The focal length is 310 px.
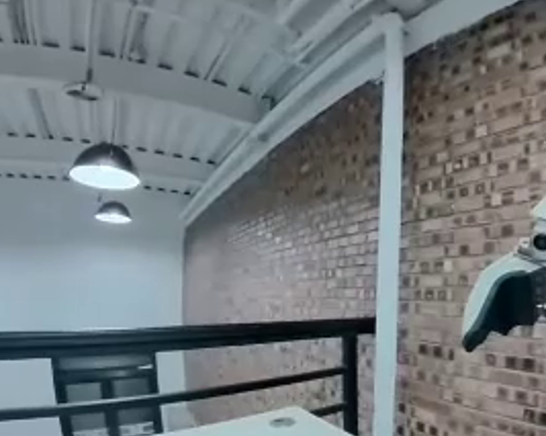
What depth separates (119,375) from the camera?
5.105 metres

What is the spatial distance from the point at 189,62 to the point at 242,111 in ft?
2.062

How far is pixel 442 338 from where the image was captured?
1.031 metres

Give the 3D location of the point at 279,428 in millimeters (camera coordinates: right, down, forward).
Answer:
(-15, 485, 633)

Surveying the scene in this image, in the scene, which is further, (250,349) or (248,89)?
(248,89)

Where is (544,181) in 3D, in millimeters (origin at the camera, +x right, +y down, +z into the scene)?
(874, -190, 803)

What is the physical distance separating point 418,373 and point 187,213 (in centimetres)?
477.9

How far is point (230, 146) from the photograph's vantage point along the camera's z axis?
423.5 centimetres

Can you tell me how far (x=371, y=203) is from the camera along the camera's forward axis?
1.594 m

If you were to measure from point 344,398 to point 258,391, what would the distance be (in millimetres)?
1524

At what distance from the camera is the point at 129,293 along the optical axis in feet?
16.976

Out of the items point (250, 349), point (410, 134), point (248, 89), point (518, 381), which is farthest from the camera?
point (248, 89)

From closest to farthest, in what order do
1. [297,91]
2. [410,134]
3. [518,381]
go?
[518,381]
[410,134]
[297,91]

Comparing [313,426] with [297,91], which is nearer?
[313,426]

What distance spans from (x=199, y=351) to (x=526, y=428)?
4.517m

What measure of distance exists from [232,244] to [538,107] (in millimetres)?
3023

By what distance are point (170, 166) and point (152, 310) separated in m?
2.365

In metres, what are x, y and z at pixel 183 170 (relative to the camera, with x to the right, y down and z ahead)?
(-1.250, -0.667, 4.656)

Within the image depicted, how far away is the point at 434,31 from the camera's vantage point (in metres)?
1.433

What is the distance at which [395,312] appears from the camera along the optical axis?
1133 millimetres

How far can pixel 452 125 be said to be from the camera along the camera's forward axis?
121.5 cm

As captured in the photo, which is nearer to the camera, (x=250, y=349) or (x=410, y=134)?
(x=410, y=134)

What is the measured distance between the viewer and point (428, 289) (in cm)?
115.3
